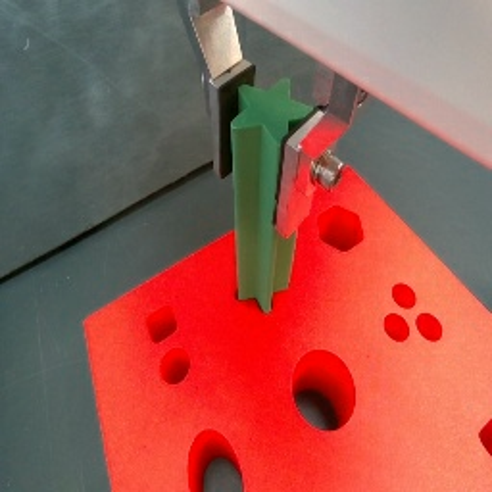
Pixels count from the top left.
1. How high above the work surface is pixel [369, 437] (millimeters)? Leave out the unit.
50
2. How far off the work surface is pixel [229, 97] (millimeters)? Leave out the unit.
153
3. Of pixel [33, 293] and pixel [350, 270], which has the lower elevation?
pixel [33, 293]
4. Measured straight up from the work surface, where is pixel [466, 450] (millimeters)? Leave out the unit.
50
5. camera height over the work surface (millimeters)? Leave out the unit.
222
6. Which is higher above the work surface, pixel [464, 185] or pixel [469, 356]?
pixel [469, 356]
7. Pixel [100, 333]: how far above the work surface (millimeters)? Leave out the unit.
50
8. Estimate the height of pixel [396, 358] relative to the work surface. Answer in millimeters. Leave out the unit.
50
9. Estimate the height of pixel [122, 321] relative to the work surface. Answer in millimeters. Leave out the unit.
50
